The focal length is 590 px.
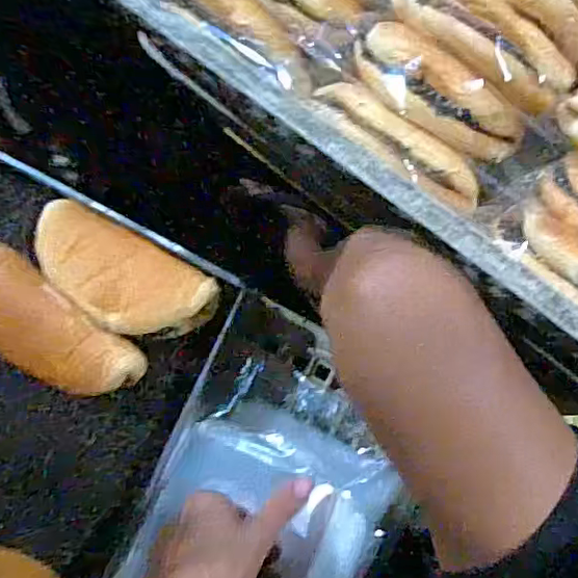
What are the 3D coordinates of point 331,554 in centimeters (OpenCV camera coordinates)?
(3.4, 20.2, 43.6)

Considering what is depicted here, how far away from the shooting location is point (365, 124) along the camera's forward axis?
1.357 ft

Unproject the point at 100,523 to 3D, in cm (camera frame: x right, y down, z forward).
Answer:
(-14.5, 18.8, 49.1)

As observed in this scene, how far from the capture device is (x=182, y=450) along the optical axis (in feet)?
1.547

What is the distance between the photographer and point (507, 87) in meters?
0.406

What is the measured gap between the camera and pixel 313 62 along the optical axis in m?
0.453

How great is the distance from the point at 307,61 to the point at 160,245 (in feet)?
0.605

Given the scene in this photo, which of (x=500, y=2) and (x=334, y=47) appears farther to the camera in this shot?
(x=334, y=47)

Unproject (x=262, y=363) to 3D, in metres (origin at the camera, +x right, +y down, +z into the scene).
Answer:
(-0.018, 0.064, 0.502)

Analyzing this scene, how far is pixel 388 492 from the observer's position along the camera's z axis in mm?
451

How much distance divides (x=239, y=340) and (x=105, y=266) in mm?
117

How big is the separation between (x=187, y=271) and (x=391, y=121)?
20.2 cm

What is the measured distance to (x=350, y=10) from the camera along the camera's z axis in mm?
469

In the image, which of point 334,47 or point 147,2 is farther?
point 334,47

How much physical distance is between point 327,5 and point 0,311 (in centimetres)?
33.8

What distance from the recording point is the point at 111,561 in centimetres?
48.2

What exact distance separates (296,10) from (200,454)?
35.3cm

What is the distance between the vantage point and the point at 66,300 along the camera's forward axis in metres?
0.470

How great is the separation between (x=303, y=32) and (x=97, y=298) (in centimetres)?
25.8

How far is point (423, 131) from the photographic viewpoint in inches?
16.17
